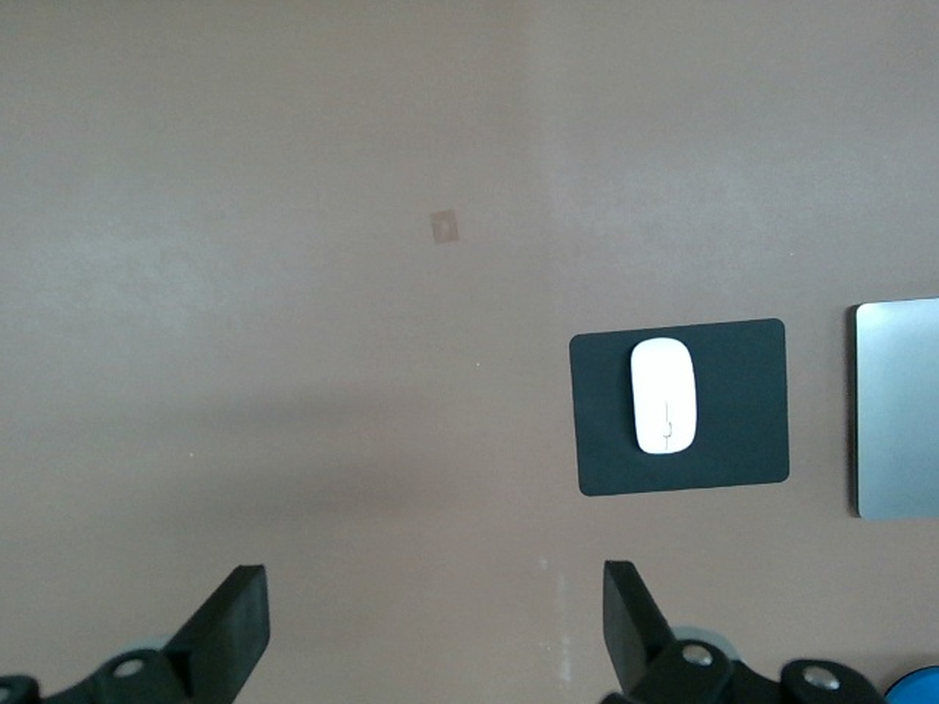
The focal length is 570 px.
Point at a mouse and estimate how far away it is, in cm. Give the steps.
Position in the image: (660, 363)
Edge pixels: (660, 337), (668, 453)
Apparent size = √((668 - 660)² + (453 - 337)²) = 116 px
Physical size ≈ 11.2 cm
Depth = focal length × physical size / apparent size = 570 × 11.2 / 116 = 55.0 cm
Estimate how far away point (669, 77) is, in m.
0.522
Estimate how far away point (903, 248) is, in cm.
53.1
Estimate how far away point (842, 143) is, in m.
0.523
